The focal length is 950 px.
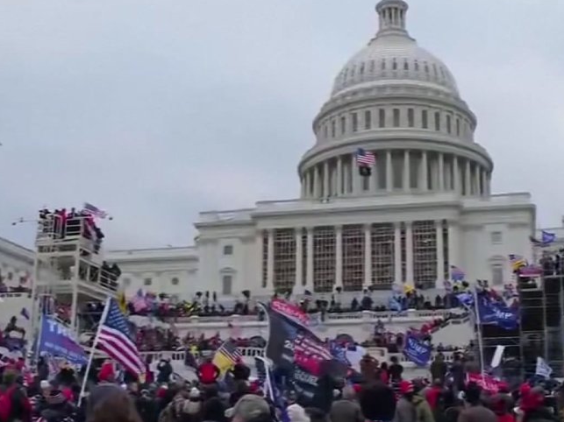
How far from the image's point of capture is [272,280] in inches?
2821

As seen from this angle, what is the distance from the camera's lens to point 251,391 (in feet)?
35.9

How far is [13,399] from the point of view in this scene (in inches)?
493

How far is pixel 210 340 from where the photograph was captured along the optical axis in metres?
45.8

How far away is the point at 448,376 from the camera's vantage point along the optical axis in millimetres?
20712

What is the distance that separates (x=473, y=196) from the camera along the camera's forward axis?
7721 cm

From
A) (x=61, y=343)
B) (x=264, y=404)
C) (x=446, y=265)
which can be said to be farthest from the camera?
(x=446, y=265)

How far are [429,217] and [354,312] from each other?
19.7m

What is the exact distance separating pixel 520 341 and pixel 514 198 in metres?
40.0

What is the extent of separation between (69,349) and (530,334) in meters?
20.8

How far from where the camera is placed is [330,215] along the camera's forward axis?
71241 millimetres

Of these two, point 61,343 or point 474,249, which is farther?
point 474,249

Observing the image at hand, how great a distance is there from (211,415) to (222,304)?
59631mm

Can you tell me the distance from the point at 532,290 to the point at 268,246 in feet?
134

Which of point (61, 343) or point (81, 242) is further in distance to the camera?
point (81, 242)

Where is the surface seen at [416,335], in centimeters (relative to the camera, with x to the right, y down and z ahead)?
(461, 430, 3238)

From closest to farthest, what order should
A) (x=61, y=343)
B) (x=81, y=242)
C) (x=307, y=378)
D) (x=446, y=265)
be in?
(x=307, y=378)
(x=61, y=343)
(x=81, y=242)
(x=446, y=265)

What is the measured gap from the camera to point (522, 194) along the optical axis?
233 ft

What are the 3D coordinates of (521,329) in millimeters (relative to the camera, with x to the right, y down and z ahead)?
(8336, 4138, 32702)

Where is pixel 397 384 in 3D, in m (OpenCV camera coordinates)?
(1.84, 2.77, 14.97)

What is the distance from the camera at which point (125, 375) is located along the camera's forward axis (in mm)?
17573

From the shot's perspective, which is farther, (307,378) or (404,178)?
(404,178)

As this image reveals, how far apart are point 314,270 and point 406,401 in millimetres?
58914
